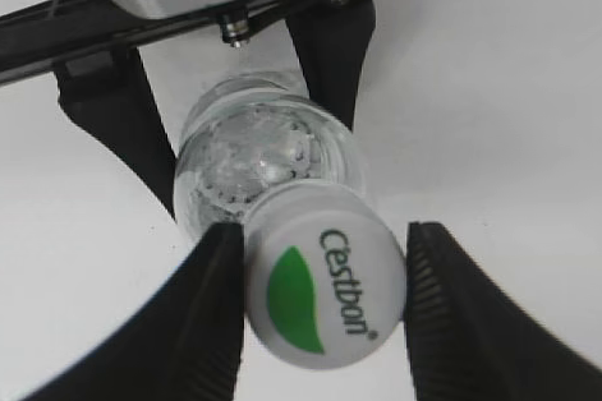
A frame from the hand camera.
**Question:** First claim: the bottle at x=270, y=164 is not nearer the camera than the white cap at x=326, y=279. Second claim: the white cap at x=326, y=279 is not nearer the camera than the bottle at x=270, y=164. Which is mistaken, the first claim or the second claim?
**Answer:** the second claim

**Question:** Using a heat-style depth colormap where near is light and far is dark, would the white cap at x=326, y=279 or the bottle at x=270, y=164 be the lighter patch? Answer the white cap at x=326, y=279 or the bottle at x=270, y=164.
**Answer:** the white cap

